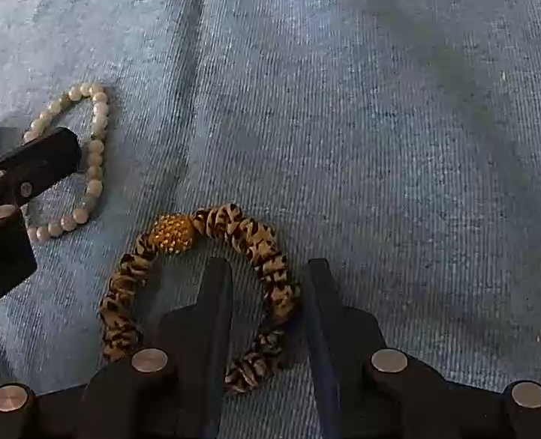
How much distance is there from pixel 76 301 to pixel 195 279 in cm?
4.4

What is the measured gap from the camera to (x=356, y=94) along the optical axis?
143 millimetres

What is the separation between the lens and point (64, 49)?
18.9 centimetres

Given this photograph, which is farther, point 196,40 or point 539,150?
point 196,40

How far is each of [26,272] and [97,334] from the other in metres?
0.038

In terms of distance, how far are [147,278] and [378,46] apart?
0.109m

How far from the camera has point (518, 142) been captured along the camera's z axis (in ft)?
0.404

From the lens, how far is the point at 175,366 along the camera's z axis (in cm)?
8.2

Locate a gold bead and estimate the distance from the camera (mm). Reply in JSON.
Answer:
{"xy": [172, 234], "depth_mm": 139}

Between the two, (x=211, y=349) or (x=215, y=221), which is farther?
(x=215, y=221)

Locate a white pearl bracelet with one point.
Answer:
[98, 152]

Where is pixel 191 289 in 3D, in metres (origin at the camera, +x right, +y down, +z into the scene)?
(-0.023, 0.021, 0.137)

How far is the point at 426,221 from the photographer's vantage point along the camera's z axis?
12.4 cm

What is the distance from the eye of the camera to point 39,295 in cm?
14.9

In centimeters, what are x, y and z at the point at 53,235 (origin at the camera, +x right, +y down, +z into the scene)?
(-7.8, 0.8, 15.4)

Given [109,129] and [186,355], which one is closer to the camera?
[186,355]

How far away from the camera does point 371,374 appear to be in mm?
79

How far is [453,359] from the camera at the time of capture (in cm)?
11.1

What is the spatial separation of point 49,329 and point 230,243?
0.237 ft
